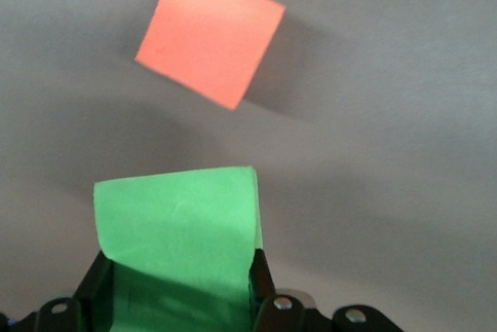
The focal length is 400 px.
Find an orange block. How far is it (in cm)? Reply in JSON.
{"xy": [211, 32], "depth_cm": 20.6}
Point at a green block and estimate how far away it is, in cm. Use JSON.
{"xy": [179, 233], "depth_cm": 13.7}
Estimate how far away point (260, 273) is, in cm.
13.4
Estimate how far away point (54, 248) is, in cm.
31.5
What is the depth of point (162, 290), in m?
0.135
